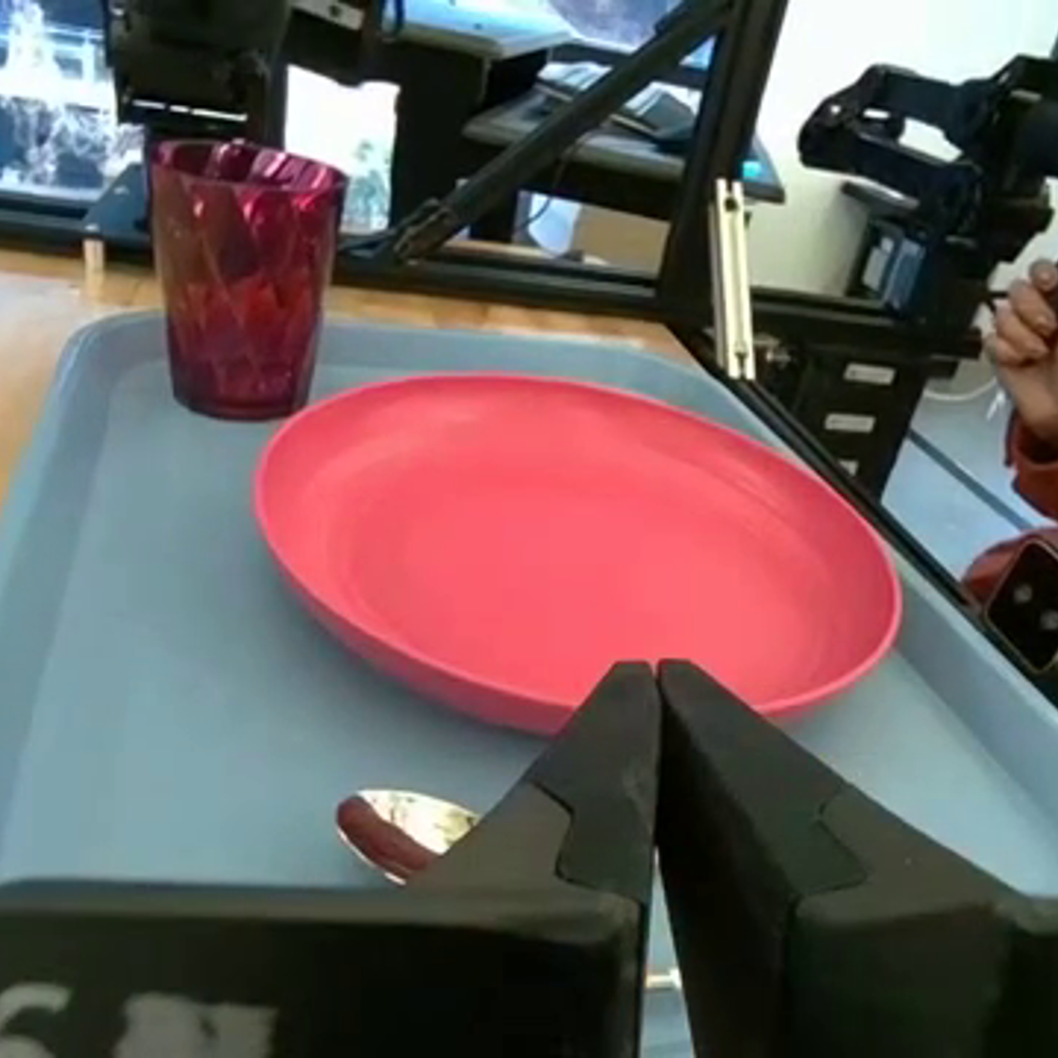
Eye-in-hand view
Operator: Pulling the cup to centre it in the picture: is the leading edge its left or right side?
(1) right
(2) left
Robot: (1) right
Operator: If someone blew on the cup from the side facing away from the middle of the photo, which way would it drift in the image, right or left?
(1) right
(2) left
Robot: (1) right
